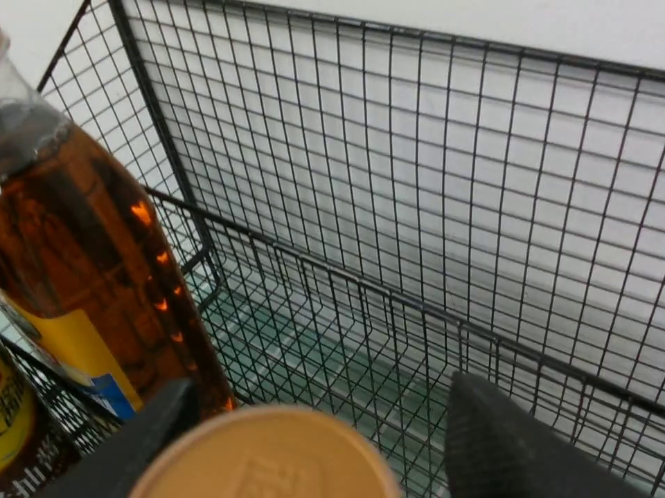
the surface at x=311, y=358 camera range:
46.6 cm
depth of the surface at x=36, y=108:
20.3 cm
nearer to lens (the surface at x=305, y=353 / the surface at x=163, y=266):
the surface at x=163, y=266
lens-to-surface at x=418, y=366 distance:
43.9 cm
